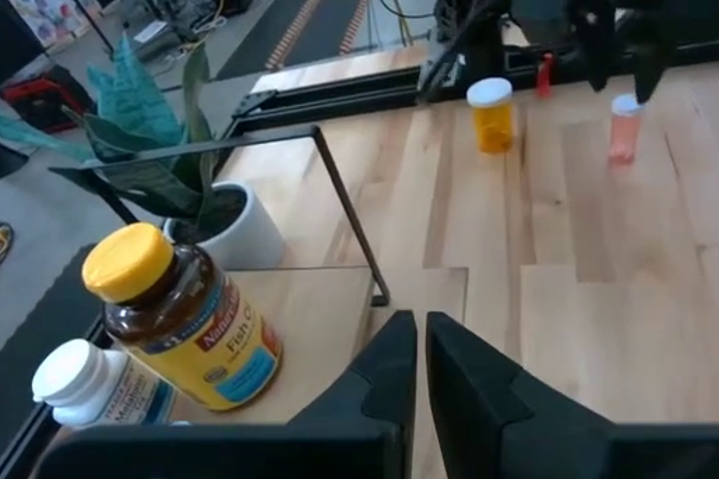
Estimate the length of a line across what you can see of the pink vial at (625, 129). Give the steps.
Physical size ≈ 6.6 cm
Opposite edges: (624, 163), (628, 93)
Size in pixels = √((628 − 624)² + (163 − 93)²) = 70 px
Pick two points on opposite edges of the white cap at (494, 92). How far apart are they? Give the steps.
Physical size ≈ 4.5 cm
Opposite edges: (467, 92), (511, 92)
Size in pixels = 511 − 467 = 44 px
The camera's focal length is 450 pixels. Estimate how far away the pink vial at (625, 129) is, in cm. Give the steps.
Depth = focal length × physical size / size in pixels = 450 × 6.6 / 70 = 42.4 cm
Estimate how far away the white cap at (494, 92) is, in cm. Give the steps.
Depth = focal length × physical size / size in pixels = 450 × 4.5 / 44 = 46.0 cm
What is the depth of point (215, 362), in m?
0.282
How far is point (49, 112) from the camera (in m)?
3.240
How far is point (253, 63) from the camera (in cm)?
306.7
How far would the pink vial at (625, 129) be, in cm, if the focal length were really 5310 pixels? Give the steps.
Depth = focal length × physical size / size in pixels = 5310 × 6.6 / 70 = 500.7 cm
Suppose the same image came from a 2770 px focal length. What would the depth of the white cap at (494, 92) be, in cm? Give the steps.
Depth = focal length × physical size / size in pixels = 2770 × 4.5 / 44 = 283.3 cm
